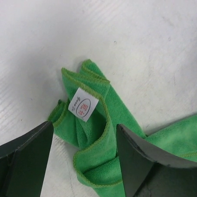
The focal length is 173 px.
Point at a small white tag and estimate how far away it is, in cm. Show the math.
Pixel: (84, 105)
Opposite edges: (72, 98), (93, 111)
Apparent size = sqrt((93 - 72)^2 + (111 - 98)^2) = 25 px
Real size ≈ 2.5 cm
Depth = focal length * real size / apparent size = 173 * 2.5 / 25 = 17.3 cm
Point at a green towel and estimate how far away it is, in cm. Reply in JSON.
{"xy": [95, 157], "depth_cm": 20.7}
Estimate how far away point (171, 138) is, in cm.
25.8
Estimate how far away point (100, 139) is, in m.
0.18
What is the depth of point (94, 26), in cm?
20.3
